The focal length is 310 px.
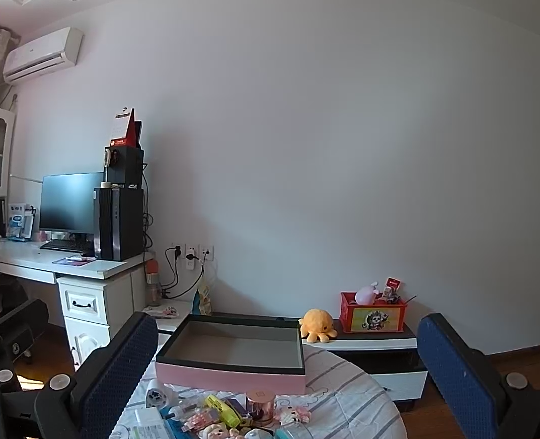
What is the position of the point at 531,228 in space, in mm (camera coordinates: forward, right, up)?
(1558, 1776, -45)

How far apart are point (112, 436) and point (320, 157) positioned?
155.7 centimetres

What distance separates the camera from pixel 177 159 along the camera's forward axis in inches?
66.87

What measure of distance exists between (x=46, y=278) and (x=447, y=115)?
7.813 ft

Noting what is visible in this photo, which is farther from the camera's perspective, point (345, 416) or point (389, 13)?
point (389, 13)

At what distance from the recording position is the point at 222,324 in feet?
2.375

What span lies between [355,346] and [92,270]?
4.057ft

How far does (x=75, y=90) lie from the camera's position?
1.747m

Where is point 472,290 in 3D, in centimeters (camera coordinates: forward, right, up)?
(160.5, 126.4, -43.7)

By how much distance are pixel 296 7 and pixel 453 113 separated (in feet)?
3.867

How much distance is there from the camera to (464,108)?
157.9 cm

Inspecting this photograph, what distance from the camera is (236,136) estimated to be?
1.675 m

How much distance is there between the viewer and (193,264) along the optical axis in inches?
66.68

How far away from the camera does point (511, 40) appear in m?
1.506

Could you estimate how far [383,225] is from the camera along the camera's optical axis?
1.635 metres

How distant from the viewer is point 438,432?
1.047m

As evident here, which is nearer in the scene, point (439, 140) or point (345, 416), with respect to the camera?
point (345, 416)

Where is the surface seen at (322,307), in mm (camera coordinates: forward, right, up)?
(1667, 292, -492)

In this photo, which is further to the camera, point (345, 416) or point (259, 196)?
point (259, 196)

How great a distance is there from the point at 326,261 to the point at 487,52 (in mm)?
1856

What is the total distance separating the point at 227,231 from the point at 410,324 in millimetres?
1205
